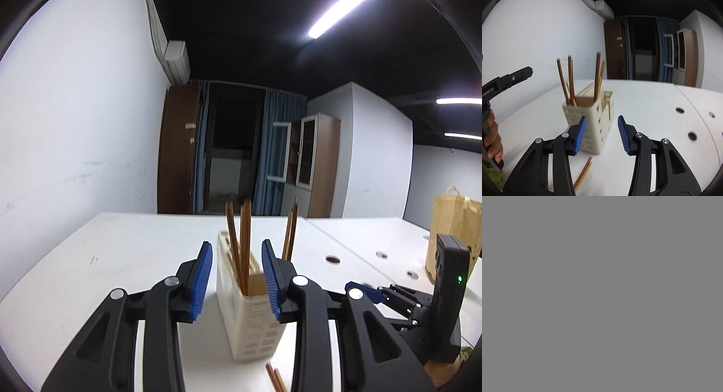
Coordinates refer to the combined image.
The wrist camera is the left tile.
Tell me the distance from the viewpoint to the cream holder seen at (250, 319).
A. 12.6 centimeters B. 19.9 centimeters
B.
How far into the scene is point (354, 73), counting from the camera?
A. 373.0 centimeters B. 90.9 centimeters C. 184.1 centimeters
C.
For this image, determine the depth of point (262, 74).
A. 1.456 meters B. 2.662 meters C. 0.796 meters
B.
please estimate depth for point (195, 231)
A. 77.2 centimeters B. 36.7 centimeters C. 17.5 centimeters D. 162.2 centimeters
A.
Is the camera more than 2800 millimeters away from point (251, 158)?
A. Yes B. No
A.
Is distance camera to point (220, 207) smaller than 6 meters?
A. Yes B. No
A.
